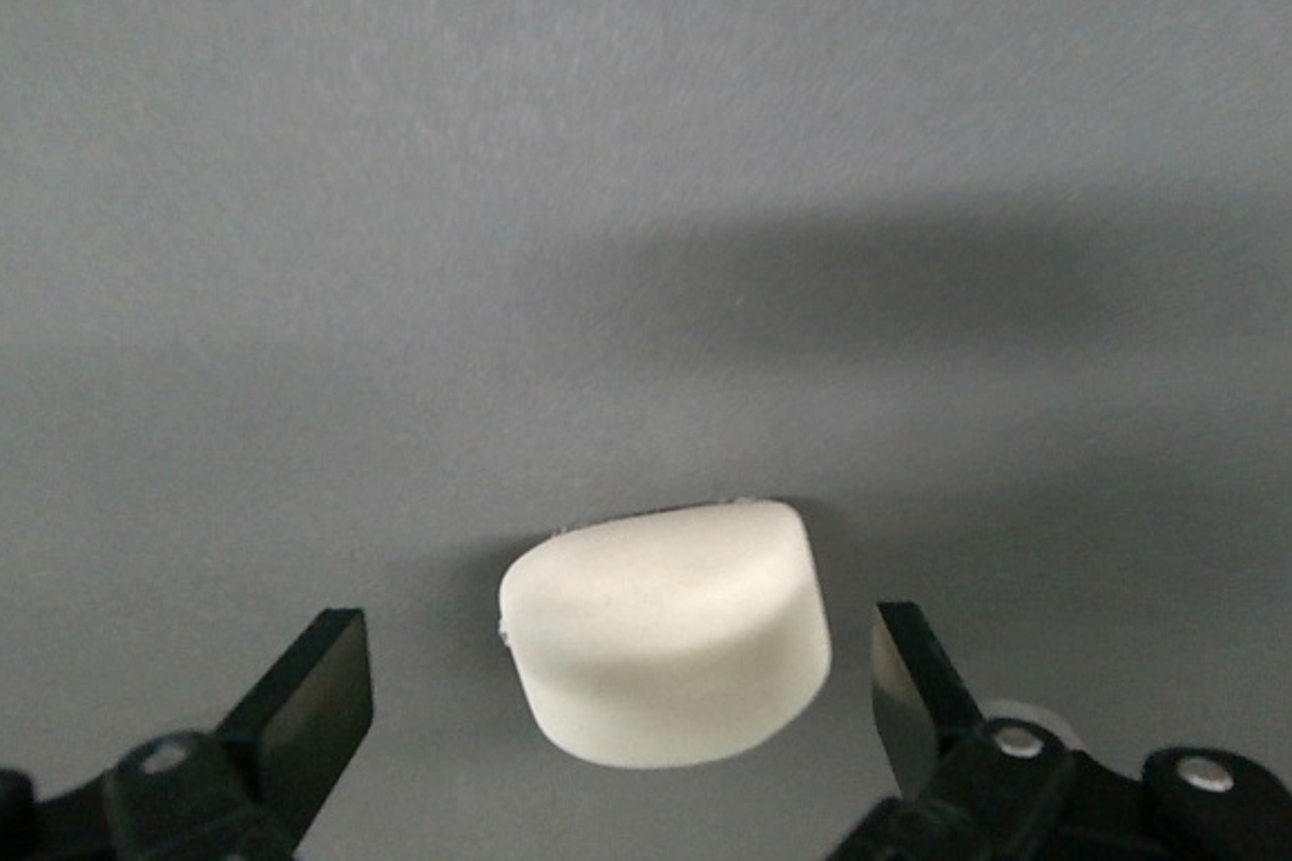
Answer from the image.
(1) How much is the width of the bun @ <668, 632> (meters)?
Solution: Best guess: 0.062 m.
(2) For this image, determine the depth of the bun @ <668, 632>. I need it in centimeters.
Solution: Estimated at 15.9 cm.
